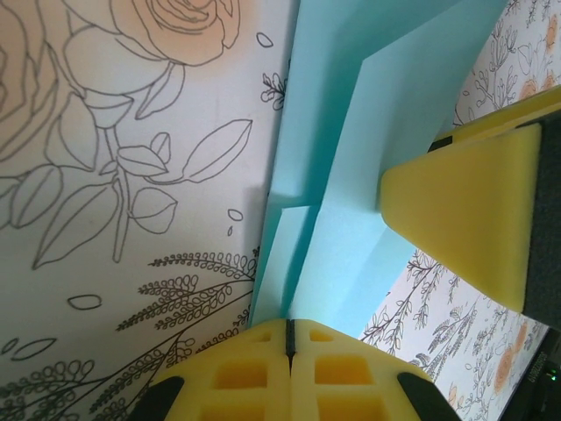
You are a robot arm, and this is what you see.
> Checking: how far is point (53, 317) from my camera right now?
5.9 centimetres
> Checking: how far is point (88, 131) from my camera right now?
5.8 centimetres
> Checking: how far is point (90, 383) from my camera right now?
6.5 centimetres
> Checking: how far is point (308, 345) from my camera right now?
7.5 centimetres
> Checking: how far is point (173, 14) from my camera right now?
6.4 centimetres
> Checking: how far is point (173, 267) from my camera right now?
7.2 centimetres
> what's the real distance point (53, 317) to point (308, 345)
5.0 centimetres
> distance from camera to point (540, 312)?
6.2 centimetres
